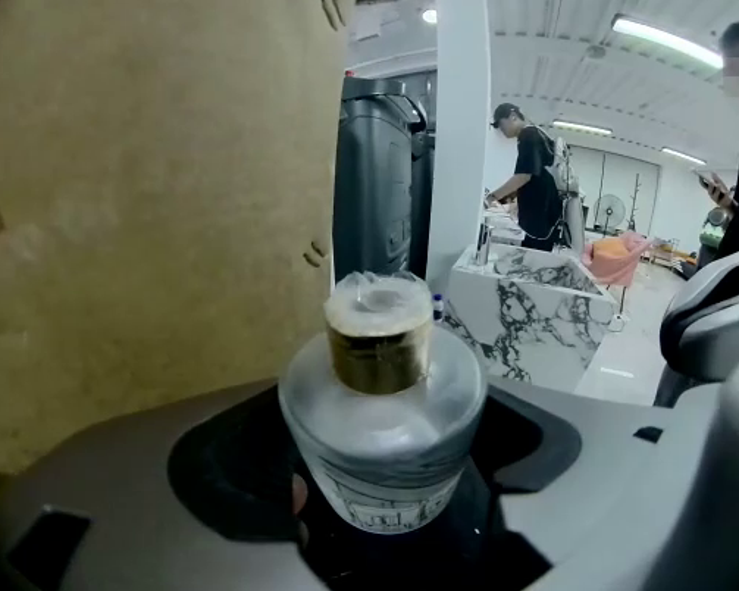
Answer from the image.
pixel 529,244 distance from lens	1.22 m
camera depth of pixel 429,253	1.13 m
nearer the camera, pixel 415,266 or pixel 303,146	pixel 303,146
farther one between pixel 322,174 and pixel 569,100	pixel 569,100
pixel 238,352 depth estimate	0.11 m
pixel 529,244 distance from pixel 569,100	3.96 m
